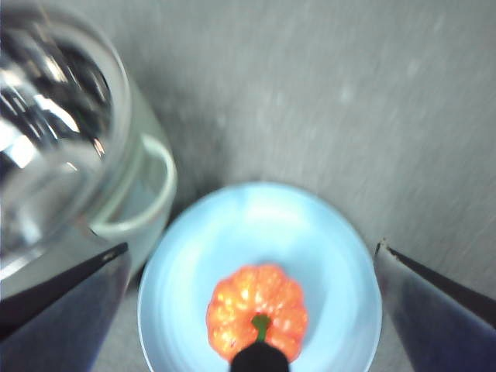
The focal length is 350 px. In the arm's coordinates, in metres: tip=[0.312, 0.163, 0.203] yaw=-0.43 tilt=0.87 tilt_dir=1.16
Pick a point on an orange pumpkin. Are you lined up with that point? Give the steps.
Orange pumpkin: pixel (257, 313)
Where the gripper would land if it went straight down: (255, 309)
Offset right in the picture ≈ 0.001 m
Offset up in the picture ≈ -0.002 m
Picture right, in the arm's axes = (cos(yaw), sin(yaw)) = (cos(-0.43), sin(-0.43)) = (0.909, -0.417)
Picture up, in the arm's axes = (-sin(yaw), cos(yaw)) = (0.417, 0.909)
Move = offset right × picture right + offset up × picture up = 0.001 × (0.909, -0.417) + (-0.002) × (0.417, 0.909) = (0.000, -0.002) m
New position = tip + move = (0.312, 0.163) + (0.000, -0.002) = (0.312, 0.161) m
Length of the move = √(0.000² + (-0.002)²) = 0.002 m
Lined up (within 0.02 m)? 0.002 < 0.02, so yes
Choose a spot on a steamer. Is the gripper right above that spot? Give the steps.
Steamer: pixel (132, 194)
Where the gripper would land if it went straight down: (255, 309)
Offset right in the picture ≈ -0.085 m
Offset up in the picture ≈ 0.066 m
Picture right, in the arm's axes = (cos(yaw), sin(yaw)) = (cos(-0.43), sin(-0.43)) = (0.909, -0.417)
Picture up, in the arm's axes = (-sin(yaw), cos(yaw)) = (0.417, 0.909)
Move = offset right × picture right + offset up × picture up = -0.085 × (0.909, -0.417) + 0.066 × (0.417, 0.909) = (-0.050, 0.095) m
New position = tip + move = (0.312, 0.163) + (-0.050, 0.095) = (0.262, 0.258) m
Length of the move = √((-0.050)² + 0.095²) = 0.107 m
Lined up (within 0.02 m)? 0.107 ≥ 0.02, so no
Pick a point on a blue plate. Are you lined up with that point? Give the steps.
Blue plate: pixel (187, 295)
Where the gripper would land if it went straight down: (255, 309)
Offset right in the picture ≈ -0.062 m
Offset up in the picture ≈ 0.021 m
Picture right, in the arm's axes = (cos(yaw), sin(yaw)) = (cos(-0.43), sin(-0.43)) = (0.909, -0.417)
Picture up, in the arm's axes = (-sin(yaw), cos(yaw)) = (0.417, 0.909)
Move = offset right × picture right + offset up × picture up = -0.062 × (0.909, -0.417) + 0.021 × (0.417, 0.909) = (-0.048, 0.045) m
New position = tip + move = (0.312, 0.163) + (-0.048, 0.045) = (0.264, 0.208) m
Length of the move = √((-0.048)² + 0.045²) = 0.066 m
Lined up (within 0.02 m)? 0.066 ≥ 0.02, so no
